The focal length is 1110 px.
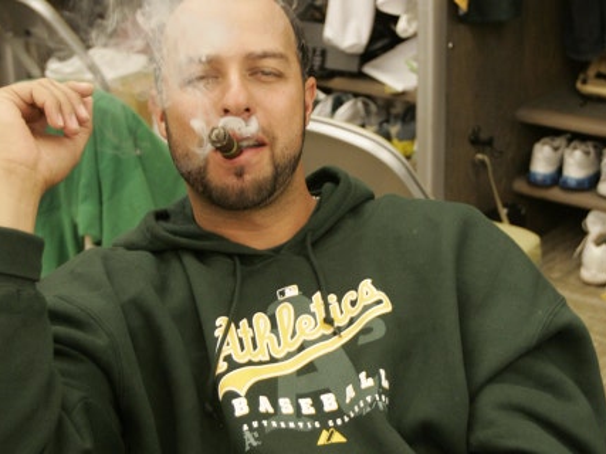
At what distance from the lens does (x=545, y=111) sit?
10.9 feet

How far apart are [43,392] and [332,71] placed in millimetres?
2559

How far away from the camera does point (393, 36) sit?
3.43 meters

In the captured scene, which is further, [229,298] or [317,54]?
[317,54]

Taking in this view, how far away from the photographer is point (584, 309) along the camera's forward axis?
3.16m

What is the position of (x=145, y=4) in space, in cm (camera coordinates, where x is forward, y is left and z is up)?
(138, 20, 28)

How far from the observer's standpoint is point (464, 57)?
123 inches

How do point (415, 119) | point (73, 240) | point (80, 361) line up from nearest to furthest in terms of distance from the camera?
point (80, 361), point (73, 240), point (415, 119)

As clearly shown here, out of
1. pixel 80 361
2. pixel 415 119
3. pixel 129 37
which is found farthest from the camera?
pixel 415 119

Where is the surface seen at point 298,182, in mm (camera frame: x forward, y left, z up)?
(1432, 5, 58)

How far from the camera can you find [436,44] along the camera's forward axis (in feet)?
9.81

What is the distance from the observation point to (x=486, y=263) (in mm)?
1377

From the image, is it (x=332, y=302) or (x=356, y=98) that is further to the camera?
(x=356, y=98)

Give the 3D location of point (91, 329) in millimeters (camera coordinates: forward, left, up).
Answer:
(1226, 234, -114)

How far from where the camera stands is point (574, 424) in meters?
1.28

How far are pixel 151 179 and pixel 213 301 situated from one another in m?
0.84

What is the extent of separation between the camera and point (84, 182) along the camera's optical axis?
6.91 ft

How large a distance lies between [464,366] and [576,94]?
231 centimetres

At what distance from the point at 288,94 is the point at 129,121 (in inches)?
31.3

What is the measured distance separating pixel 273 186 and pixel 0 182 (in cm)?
34

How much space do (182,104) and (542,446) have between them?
0.58m

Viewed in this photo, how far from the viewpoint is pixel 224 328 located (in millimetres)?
1315
